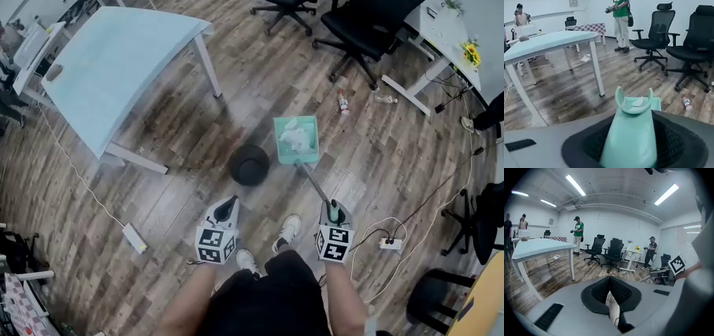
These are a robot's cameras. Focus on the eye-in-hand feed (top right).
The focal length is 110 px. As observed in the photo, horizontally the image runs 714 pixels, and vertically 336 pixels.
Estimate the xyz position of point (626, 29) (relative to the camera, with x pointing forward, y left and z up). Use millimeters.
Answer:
(2256, -365, 1282)

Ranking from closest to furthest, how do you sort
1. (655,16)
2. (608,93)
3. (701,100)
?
(701,100) < (608,93) < (655,16)

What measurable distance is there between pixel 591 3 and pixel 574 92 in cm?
478.7

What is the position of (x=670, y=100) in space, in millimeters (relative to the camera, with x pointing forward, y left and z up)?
(1044, -642, -202)

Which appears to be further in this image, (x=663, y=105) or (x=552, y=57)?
(x=552, y=57)

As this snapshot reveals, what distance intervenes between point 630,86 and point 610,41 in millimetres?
2823

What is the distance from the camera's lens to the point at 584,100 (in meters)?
1.33

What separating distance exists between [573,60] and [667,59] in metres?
2.06

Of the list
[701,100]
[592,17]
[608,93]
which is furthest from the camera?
[592,17]

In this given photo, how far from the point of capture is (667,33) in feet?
3.73

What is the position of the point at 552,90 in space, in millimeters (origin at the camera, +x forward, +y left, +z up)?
(1585, 833, -125)

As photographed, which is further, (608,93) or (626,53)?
(626,53)

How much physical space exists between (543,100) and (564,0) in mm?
4931

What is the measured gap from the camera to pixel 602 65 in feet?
6.84

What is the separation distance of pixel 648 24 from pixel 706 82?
2203 millimetres

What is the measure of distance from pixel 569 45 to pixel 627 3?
191.2cm

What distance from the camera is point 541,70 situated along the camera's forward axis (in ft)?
7.57

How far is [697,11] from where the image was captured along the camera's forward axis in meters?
0.96

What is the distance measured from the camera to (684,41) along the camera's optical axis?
4.010ft

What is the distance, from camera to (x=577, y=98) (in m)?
1.38

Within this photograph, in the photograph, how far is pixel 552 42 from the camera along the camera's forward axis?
76.0 centimetres

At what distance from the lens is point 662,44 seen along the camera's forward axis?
1419 mm

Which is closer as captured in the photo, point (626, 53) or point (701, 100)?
point (701, 100)
